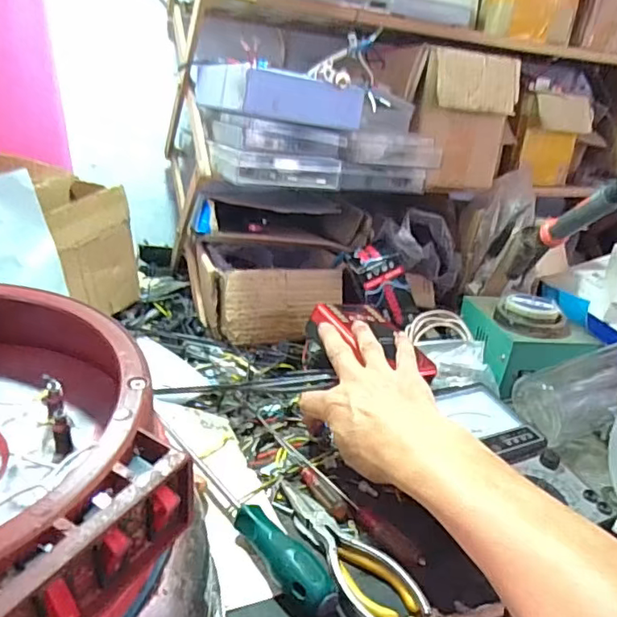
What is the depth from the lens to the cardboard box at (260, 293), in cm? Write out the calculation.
Edge pixels: (197, 274), (342, 300)
Actual size across the line of sight ≈ 18.2 cm
Size in pixels = √((342 − 197)² + (300 − 274)²) = 147 px
Focal length ≈ 560 px
Distance from the camera = focal length × actual size / size in pixels = 560 × 18.2 / 147 = 69.3 cm
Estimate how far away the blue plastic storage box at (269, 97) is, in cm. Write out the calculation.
Edge pixels: (196, 80), (363, 111)
Actual size across the line of sight ≈ 18.1 cm
Size in pixels = √((363 − 196)² + (111 − 80)²) = 170 px
Distance from the camera = focal length × actual size / size in pixels = 560 × 18.1 / 170 = 59.6 cm
